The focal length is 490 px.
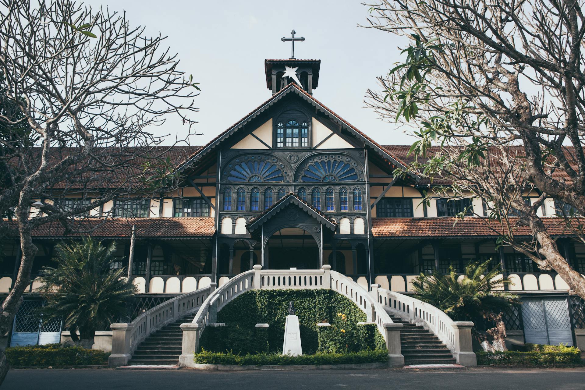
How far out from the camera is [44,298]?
20.5 metres

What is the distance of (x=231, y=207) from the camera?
24.5 meters

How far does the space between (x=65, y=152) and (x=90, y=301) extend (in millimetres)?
9627

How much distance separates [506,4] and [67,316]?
17902mm

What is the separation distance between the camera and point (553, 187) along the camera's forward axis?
26.5 feet

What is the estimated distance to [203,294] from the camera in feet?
69.1

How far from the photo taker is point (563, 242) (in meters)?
24.0

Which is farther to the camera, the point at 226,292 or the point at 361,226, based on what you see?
the point at 361,226

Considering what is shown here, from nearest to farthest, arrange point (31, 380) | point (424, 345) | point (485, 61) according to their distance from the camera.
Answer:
point (485, 61) → point (31, 380) → point (424, 345)

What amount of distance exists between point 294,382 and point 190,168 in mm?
15388

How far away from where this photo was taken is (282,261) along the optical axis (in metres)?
26.9

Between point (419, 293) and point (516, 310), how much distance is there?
6.55 meters

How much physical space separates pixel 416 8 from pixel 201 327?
38.9 feet

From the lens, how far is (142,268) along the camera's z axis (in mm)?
25953

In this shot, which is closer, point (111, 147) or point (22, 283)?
point (22, 283)

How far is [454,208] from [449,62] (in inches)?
701

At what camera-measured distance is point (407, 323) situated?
18.8 metres

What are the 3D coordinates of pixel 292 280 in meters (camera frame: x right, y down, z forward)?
(-0.02, 3.50, 20.06)

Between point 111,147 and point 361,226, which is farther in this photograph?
point 361,226

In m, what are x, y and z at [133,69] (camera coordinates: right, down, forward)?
(-3.17, -2.51, 9.76)

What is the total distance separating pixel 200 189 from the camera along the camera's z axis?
84.6ft

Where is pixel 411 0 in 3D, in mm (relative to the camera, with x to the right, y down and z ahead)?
(2224, -3651, 9141)

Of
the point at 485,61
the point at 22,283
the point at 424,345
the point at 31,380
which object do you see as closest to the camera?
the point at 22,283
